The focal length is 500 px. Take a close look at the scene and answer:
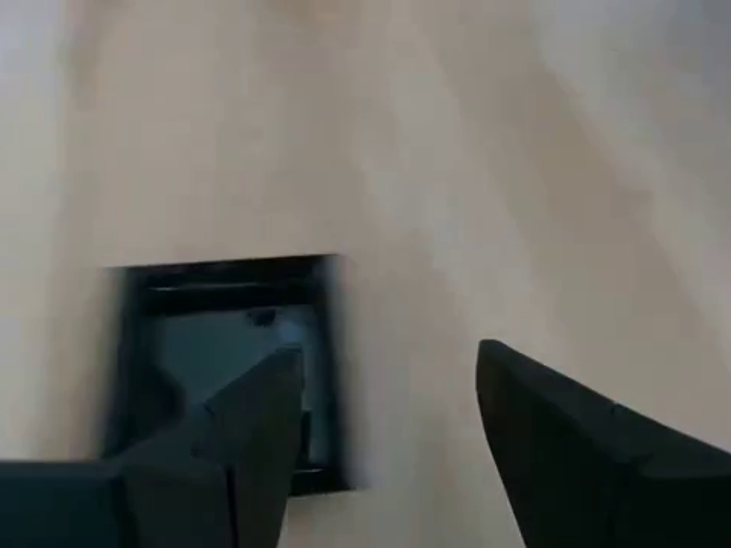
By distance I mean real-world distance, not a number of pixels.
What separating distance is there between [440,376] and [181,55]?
6.71 inches

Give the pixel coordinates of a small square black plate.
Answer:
(230,373)

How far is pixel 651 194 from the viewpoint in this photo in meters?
0.183

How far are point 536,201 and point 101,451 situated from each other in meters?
0.156

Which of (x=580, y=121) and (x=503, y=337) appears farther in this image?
(x=580, y=121)

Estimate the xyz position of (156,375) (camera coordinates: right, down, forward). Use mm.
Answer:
(-56, 27, 128)

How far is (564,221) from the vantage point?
6.82 inches

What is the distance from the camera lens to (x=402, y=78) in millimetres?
207

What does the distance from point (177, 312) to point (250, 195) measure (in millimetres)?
52

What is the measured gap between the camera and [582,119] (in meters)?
0.201

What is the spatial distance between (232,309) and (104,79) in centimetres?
12.5

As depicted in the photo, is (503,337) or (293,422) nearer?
(293,422)

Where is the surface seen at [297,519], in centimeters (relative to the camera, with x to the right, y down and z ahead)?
(-1.7, 6.0, 11.9)

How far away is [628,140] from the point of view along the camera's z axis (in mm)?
196

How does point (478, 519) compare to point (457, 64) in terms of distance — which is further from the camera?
point (457, 64)

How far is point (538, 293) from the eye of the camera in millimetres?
158

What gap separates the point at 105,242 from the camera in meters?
0.155

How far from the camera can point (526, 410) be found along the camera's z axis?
8.3 centimetres
